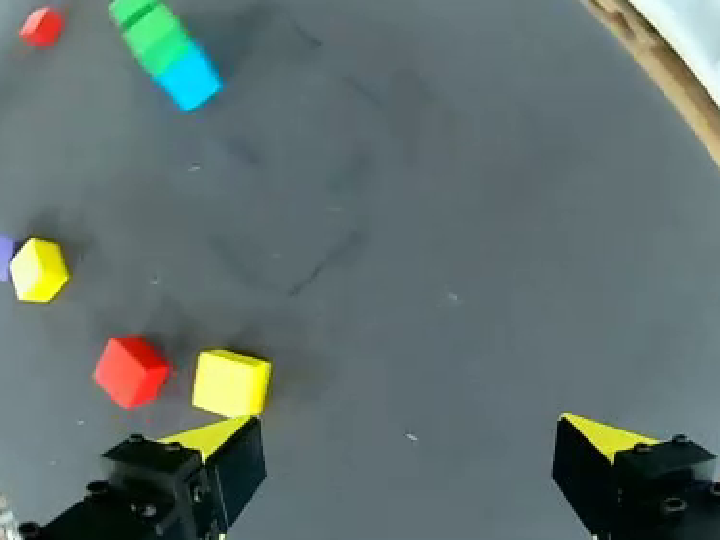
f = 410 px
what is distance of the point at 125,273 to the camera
Roughly 23.5cm from the viewpoint.

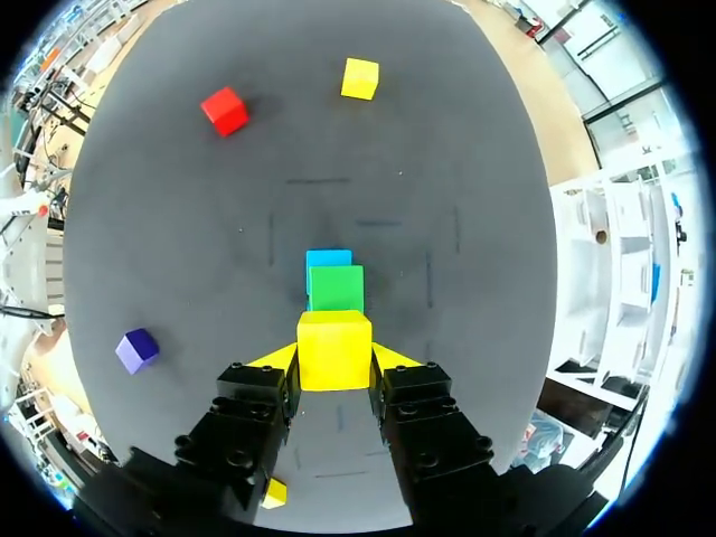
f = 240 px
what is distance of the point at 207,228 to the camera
Roughly 17.2cm from the viewpoint.

